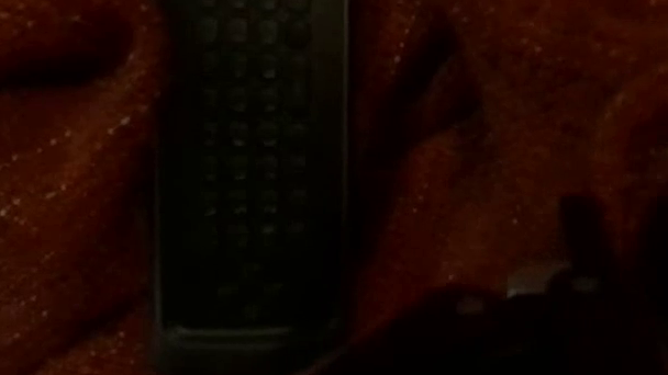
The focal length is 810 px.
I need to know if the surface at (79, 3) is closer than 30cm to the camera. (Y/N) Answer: Y.
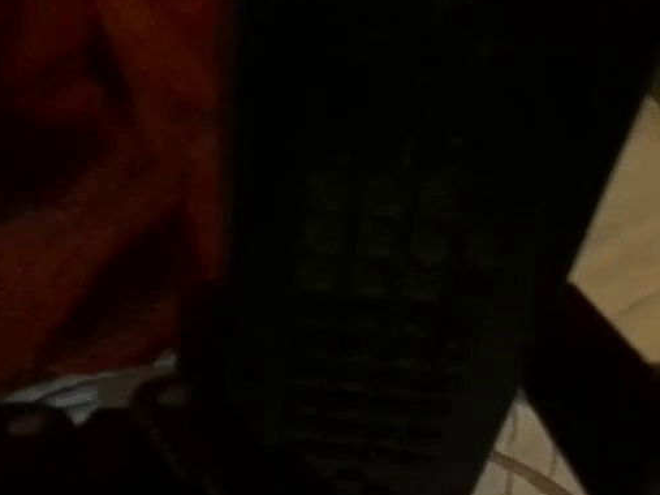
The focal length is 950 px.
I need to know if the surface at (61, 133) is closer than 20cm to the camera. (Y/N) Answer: N.
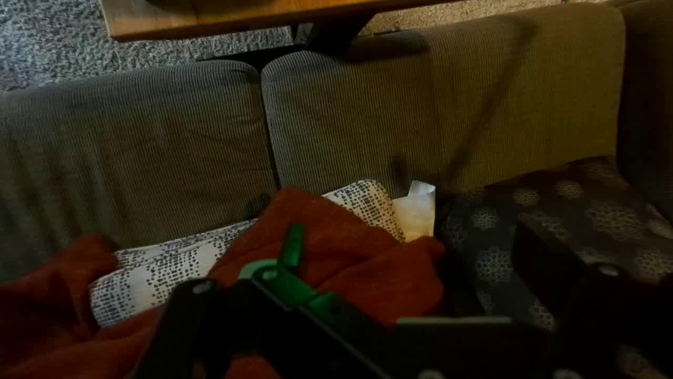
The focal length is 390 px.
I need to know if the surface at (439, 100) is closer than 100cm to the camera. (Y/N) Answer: Y.
